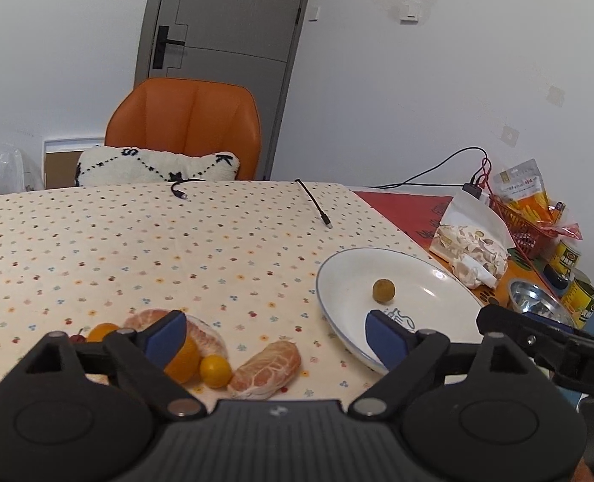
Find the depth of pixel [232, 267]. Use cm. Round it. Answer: Approx. 35 cm
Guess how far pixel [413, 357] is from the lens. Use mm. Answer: Approx. 83 mm
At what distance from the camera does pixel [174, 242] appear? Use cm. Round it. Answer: Approx. 37 cm
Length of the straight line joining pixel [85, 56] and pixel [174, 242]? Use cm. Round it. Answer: Approx. 147 cm
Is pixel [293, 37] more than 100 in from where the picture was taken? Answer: No
